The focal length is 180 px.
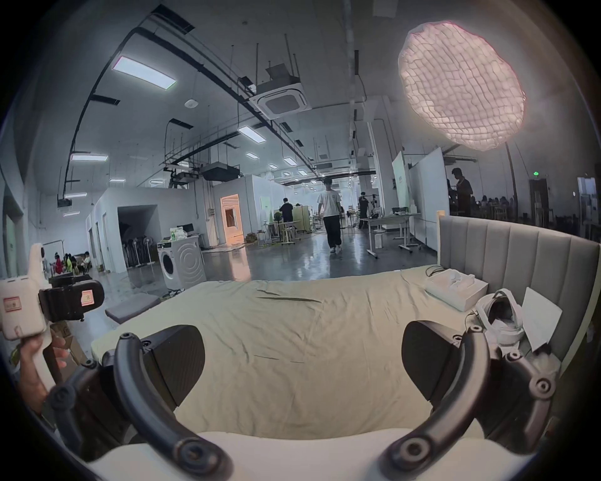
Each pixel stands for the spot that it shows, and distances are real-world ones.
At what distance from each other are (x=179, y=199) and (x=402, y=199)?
830.5 cm

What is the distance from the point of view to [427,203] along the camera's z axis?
287.5 cm

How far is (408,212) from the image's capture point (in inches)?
131.43

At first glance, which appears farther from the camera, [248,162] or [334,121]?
[248,162]

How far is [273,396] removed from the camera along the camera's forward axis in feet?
1.16

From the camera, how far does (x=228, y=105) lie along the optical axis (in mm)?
4391

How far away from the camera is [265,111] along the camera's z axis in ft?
10.06

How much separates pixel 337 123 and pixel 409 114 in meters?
3.09

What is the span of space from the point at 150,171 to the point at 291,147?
237.91 inches

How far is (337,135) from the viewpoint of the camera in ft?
22.72

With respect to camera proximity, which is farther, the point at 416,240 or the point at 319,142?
the point at 319,142

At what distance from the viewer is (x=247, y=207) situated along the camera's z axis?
289.67 inches

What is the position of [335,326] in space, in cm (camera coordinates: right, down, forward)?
(14.0, 34.3, 65.4)

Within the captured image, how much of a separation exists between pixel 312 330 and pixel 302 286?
478 millimetres

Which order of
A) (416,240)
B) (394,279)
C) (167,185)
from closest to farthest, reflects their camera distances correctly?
(394,279)
(416,240)
(167,185)

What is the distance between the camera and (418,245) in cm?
333.5

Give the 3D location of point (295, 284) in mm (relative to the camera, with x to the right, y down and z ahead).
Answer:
(-31, 293, 1164)

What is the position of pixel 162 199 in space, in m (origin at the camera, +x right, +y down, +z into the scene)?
(-5.651, -1.678, 5.740)

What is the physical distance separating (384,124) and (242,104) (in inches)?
192.10

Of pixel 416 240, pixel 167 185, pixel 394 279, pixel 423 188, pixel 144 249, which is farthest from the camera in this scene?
pixel 167 185

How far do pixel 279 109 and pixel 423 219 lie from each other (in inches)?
150.68

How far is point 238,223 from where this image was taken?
7751 mm

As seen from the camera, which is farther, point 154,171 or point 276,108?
point 154,171
